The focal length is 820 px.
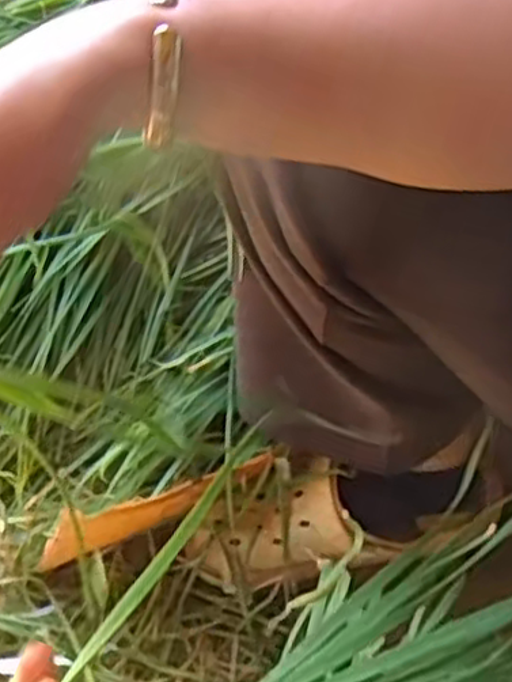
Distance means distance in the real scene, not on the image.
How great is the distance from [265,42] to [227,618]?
58.8 centimetres

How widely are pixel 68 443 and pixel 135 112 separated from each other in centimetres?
50.6

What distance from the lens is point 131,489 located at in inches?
27.95

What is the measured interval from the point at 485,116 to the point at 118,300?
0.436 m

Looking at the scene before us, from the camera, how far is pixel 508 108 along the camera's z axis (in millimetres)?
319

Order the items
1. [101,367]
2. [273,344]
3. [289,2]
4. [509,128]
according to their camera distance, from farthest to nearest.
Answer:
[101,367] > [273,344] > [509,128] > [289,2]

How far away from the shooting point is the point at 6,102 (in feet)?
0.814

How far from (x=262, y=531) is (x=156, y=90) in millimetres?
512

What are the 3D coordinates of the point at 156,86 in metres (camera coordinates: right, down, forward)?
(-0.034, -0.088, 0.271)

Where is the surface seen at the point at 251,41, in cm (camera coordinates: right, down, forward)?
(-0.1, -10.7, 27.9)

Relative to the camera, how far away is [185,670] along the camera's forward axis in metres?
0.748

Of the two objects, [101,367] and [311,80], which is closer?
[311,80]

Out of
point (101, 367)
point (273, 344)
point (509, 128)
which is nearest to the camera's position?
point (509, 128)

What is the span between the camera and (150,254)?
691 mm

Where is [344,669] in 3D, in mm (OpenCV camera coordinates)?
(33, 122, 346)

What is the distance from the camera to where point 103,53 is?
25.7cm

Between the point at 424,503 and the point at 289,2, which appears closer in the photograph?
the point at 289,2

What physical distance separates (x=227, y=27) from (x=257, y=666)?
61.3 cm

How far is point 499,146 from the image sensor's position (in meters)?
0.335

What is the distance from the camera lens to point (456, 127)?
12.80 inches

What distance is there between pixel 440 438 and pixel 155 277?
0.263m

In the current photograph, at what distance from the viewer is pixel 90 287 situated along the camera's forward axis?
689 millimetres

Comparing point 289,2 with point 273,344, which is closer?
point 289,2
